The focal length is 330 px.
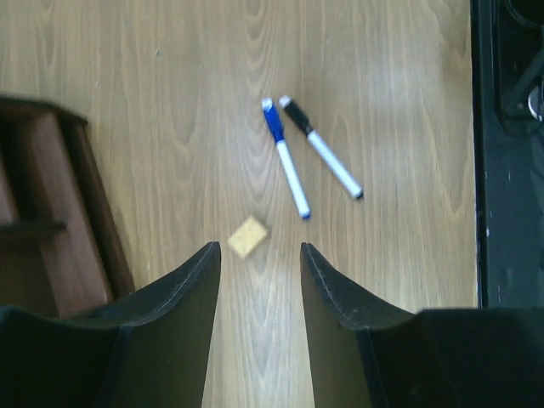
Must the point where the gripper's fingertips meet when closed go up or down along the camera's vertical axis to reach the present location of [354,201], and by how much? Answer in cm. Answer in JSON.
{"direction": "up", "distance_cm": 2.4}

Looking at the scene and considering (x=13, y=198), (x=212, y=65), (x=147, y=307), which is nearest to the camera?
(x=147, y=307)

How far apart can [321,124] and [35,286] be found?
0.884ft

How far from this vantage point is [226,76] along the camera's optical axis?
310 millimetres

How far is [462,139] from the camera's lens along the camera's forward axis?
11.15 inches

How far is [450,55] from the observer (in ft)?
0.941

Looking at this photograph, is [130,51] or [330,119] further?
[130,51]

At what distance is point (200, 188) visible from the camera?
1.014ft

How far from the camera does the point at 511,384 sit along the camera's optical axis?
2.9cm

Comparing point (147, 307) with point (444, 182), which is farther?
point (444, 182)

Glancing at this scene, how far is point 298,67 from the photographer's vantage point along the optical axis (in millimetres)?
302

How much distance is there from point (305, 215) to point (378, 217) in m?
0.064

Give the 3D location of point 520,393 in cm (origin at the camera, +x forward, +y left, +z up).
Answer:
(2.9, -2.1, -1.6)

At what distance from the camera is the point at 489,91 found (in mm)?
280

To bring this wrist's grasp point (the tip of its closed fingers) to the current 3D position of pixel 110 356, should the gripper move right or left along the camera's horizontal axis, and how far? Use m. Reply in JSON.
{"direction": "left", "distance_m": 0.018}

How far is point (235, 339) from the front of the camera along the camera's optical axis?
30.0 cm

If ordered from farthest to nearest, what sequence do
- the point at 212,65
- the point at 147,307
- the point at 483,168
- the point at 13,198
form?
the point at 212,65, the point at 483,168, the point at 13,198, the point at 147,307

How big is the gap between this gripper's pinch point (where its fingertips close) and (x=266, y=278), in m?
0.156

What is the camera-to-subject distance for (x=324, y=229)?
29.4cm

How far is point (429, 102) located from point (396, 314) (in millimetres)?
268

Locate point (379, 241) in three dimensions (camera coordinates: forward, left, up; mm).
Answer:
(288, -91, -29)

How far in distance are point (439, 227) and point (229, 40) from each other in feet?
0.836

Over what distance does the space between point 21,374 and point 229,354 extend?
0.288m

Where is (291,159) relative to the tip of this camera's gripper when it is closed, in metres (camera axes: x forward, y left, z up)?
(0.149, -0.021, 0.062)

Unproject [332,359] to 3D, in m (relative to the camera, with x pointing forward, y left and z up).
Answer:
(0.063, -0.011, -0.029)

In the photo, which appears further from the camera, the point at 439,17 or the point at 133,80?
the point at 133,80

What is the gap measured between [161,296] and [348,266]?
0.228 m
